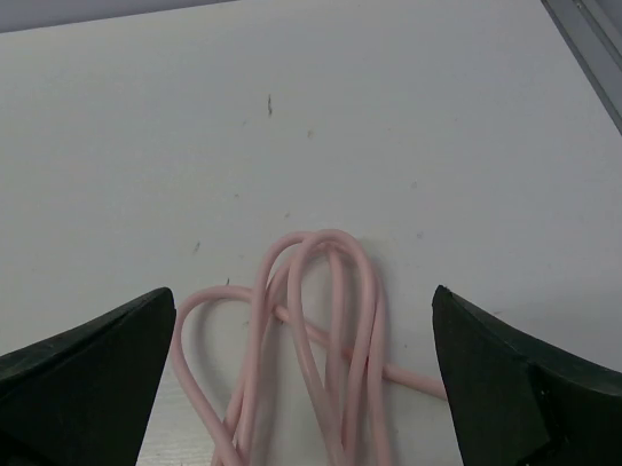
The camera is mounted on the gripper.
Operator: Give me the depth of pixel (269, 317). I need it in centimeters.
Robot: I'd say 25.3 centimeters.
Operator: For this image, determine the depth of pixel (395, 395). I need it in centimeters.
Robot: Somewhere near 22.4 centimeters.
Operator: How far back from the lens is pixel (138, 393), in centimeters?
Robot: It's about 12.1 centimeters away.
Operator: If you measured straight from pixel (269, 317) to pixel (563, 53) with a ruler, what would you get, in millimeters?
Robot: Straight line: 314 millimeters.
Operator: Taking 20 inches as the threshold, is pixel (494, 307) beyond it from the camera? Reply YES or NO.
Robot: NO
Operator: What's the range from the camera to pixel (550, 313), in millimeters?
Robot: It's 239 millimeters away.
